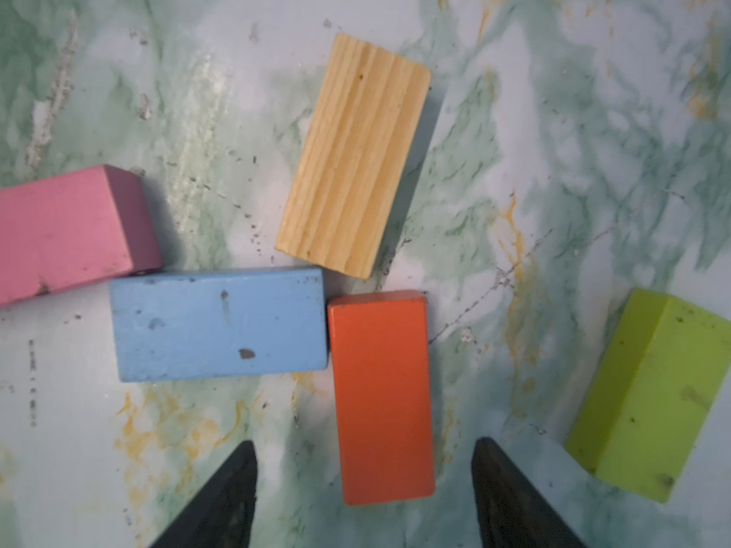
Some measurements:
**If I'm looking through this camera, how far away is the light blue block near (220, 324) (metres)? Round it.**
about 0.10 m

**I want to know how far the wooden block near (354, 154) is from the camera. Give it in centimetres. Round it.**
about 9 cm

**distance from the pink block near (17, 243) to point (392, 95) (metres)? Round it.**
about 0.11 m

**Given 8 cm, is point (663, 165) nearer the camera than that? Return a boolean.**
false

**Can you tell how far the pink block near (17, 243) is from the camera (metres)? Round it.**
about 0.09 m

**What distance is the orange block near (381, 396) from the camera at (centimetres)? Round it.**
about 10 cm

